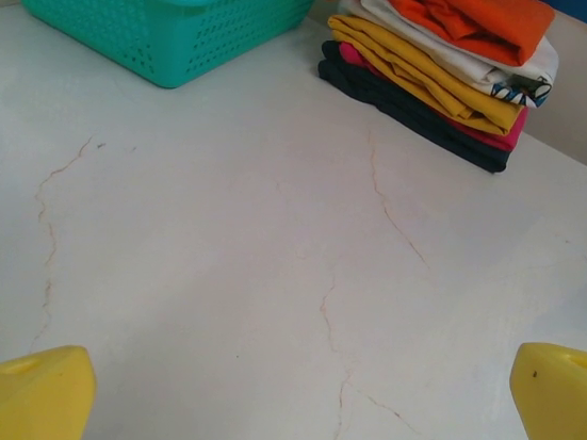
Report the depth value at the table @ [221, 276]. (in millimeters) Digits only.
274
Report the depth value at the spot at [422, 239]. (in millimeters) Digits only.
348
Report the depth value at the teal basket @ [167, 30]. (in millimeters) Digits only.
331
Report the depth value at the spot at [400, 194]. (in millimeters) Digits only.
380
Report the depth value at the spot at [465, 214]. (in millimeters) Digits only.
385
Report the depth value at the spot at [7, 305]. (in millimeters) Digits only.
227
